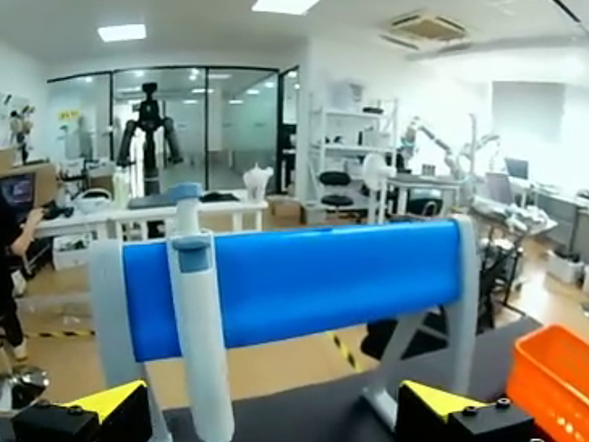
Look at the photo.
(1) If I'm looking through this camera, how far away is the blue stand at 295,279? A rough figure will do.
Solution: Around 0.2 meters.
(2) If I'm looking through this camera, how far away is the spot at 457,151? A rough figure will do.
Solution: Around 2.6 meters.
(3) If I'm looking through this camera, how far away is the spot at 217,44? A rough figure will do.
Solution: Around 4.9 meters.
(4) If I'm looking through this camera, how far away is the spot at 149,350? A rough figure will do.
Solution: Around 0.2 meters.
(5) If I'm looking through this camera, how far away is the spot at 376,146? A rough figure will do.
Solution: Around 4.7 meters.
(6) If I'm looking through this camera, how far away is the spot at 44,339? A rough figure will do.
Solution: Around 1.6 meters.
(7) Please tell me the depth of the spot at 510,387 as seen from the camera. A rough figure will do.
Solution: Close to 0.4 meters.
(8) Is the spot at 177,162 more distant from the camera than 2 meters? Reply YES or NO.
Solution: YES
